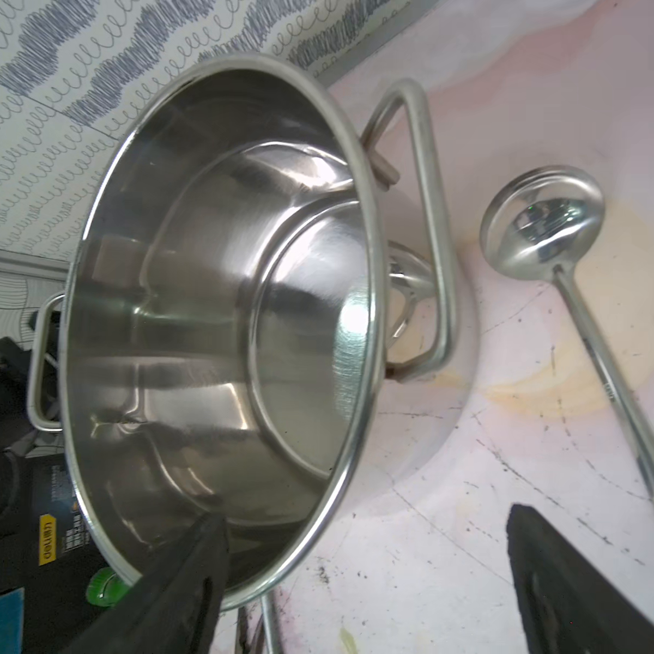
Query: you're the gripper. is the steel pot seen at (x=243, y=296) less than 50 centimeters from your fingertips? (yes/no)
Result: yes
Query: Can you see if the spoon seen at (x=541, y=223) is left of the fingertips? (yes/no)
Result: no
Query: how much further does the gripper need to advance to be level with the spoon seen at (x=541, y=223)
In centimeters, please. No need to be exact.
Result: around 16 centimeters
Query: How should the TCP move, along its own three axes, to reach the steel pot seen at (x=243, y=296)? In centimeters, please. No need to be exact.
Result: 13 centimeters left; 6 centimeters down; 29 centimeters forward
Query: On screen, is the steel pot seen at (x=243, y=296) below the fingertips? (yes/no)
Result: no
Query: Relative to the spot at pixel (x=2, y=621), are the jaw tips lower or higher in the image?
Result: higher
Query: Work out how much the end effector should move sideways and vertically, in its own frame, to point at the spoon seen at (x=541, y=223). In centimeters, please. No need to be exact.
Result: 10 centimeters right; 4 centimeters up
